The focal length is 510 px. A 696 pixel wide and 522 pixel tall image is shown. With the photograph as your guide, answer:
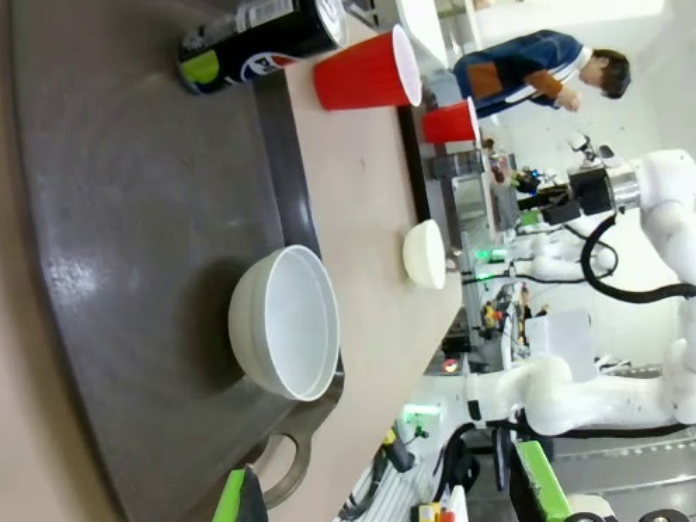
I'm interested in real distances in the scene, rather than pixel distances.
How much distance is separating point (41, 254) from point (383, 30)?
1176 mm

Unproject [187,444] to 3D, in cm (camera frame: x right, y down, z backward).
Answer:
(-10.3, 11.6, -30.0)

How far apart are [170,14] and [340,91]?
0.882ft

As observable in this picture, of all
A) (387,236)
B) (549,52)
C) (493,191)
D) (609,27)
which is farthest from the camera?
(609,27)

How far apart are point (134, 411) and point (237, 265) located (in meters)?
0.149

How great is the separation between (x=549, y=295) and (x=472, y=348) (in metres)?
0.819

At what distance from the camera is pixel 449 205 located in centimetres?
119.3

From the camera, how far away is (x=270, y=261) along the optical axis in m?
0.325

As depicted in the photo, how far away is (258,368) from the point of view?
31.9 cm

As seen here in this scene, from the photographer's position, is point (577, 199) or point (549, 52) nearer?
point (577, 199)

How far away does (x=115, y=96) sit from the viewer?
10.87 inches

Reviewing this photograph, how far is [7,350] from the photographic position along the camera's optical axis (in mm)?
195

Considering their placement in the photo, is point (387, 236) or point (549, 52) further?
point (549, 52)

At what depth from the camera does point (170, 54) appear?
327 mm

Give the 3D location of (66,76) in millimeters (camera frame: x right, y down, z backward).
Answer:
(-156, -103, -240)

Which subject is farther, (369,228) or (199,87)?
(369,228)

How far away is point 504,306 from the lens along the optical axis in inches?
118.39

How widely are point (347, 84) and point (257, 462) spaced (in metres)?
0.410

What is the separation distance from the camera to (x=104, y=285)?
0.843ft

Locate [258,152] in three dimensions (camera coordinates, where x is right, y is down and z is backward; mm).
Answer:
(-77, -94, -430)

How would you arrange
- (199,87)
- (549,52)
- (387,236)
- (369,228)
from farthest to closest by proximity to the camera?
(549,52), (387,236), (369,228), (199,87)

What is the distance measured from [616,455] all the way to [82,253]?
4.381 meters

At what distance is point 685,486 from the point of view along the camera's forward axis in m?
3.101
